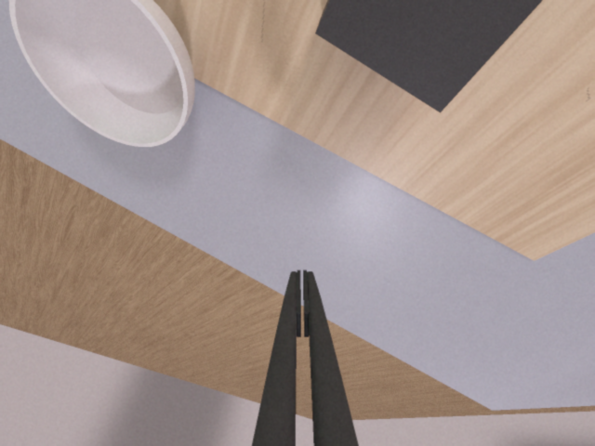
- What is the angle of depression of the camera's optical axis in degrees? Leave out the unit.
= 45
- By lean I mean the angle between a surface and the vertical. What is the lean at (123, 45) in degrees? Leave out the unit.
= 90
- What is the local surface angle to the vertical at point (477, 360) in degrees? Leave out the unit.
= 90
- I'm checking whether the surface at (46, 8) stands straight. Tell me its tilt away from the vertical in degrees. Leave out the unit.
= 20
